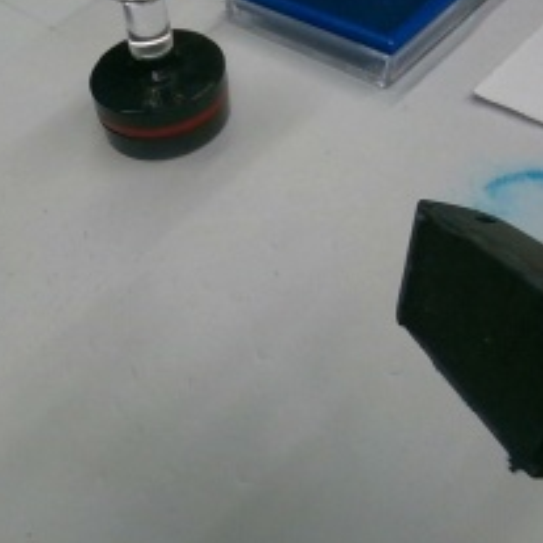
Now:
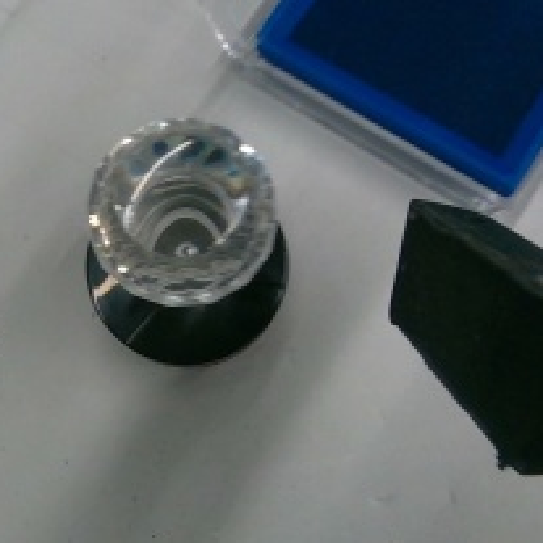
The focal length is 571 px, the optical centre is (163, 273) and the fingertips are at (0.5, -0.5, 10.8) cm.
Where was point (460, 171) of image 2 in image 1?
[360, 43]
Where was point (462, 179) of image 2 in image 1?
[364, 50]
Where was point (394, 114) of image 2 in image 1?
[320, 15]
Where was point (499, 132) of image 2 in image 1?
[391, 21]
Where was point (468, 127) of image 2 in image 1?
[369, 20]
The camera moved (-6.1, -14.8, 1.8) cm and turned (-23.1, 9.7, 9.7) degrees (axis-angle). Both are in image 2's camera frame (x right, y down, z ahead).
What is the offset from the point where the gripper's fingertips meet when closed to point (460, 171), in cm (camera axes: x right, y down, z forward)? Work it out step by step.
Match in image 1: (360, 43)
Lens distortion: small
With the camera's turn undone = (360, 43) rotated by (23.1, -9.7, -9.7) degrees = (226, -311)
Parallax in y = -311 - 171 = -482 px
Pixels from centre = -311 - 273 = -584 px
Depth = (focal length * move down - pixels from centre * move ahead) / parallax = (571 * (-14.8) - (-584) * 1.8) / (-482) = (-8450.8 - (-1051.2)) / (-482) = -7399.6 / (-482) = 15.4 cm
Right of the camera = (x - centre x) * depth / focal length = (460 - 163) * 15.4 / 571 = 8.0 cm
Down from the camera = (y - centre y) * depth / focal length = (171 - 273) * 15.4 / 571 = -2.8 cm
Offset = (right, down, depth) - fingertips = (8.0, -2.8, 15.4) - (0.5, -0.5, 10.8) = (7.5, -2.3, 4.6) cm
Between the fingers? no
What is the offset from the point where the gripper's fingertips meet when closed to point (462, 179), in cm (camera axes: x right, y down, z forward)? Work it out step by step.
Match in image 1: (364, 50)
Lens distortion: small
With the camera's turn undone = (364, 50) rotated by (23.1, -9.7, -9.7) degrees = (231, -300)
Parallax in y = -300 - 179 = -479 px
Pixels from centre = -300 - 273 = -573 px
Depth = (focal length * move down - pixels from centre * move ahead) / parallax = (571 * (-14.8) - (-573) * 1.8) / (-479) = (-8450.8 - (-1031.4)) / (-479) = -7419.4 / (-479) = 15.5 cm
Right of the camera = (x - centre x) * depth / focal length = (462 - 163) * 15.5 / 571 = 8.1 cm
Down from the camera = (y - centre y) * depth / focal length = (179 - 273) * 15.5 / 571 = -2.6 cm
Offset = (right, down, depth) - fingertips = (8.1, -2.6, 15.5) - (0.5, -0.5, 10.8) = (7.6, -2.1, 4.7) cm
Between the fingers? no
